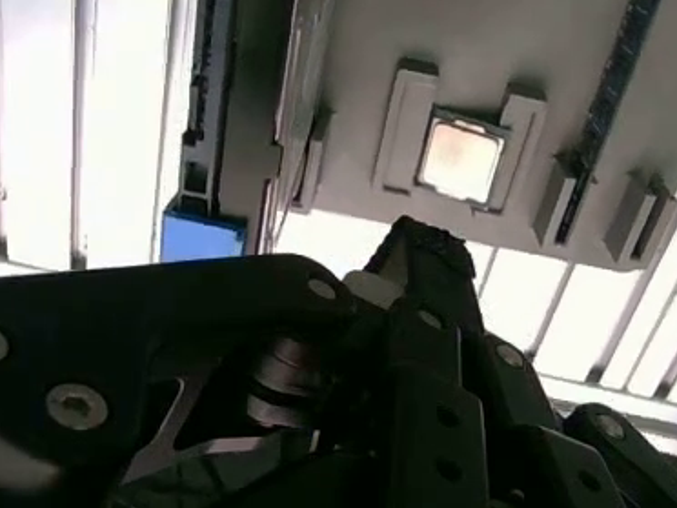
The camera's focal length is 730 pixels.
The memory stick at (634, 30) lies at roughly 11.1 inches from the camera.
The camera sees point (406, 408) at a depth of 3.5 inches.
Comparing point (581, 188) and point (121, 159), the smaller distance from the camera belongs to point (581, 188).
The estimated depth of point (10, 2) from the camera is 12.6 inches.
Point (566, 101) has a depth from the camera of 12.2 inches.
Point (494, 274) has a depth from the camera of 14.2 inches.
